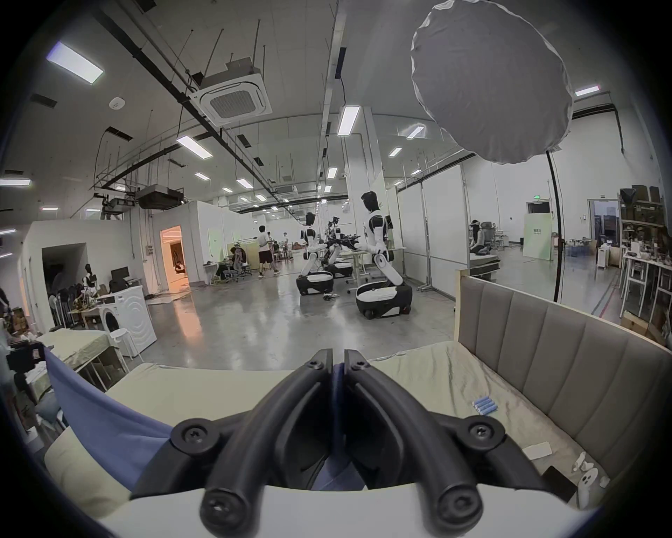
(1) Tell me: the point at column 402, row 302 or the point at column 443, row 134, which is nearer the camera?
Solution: The point at column 402, row 302.
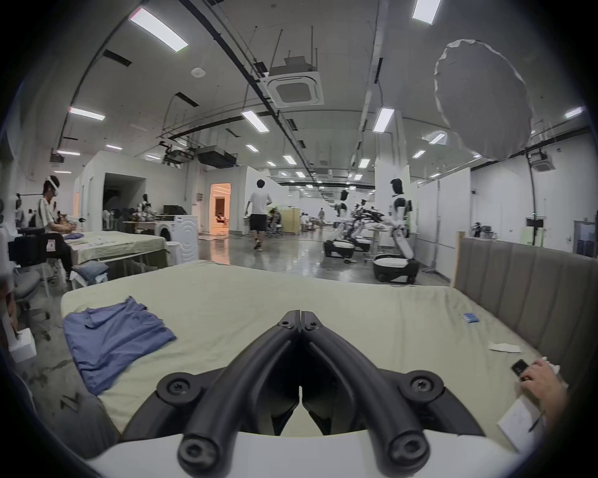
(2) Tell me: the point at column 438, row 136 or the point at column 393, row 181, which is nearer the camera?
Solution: The point at column 393, row 181.
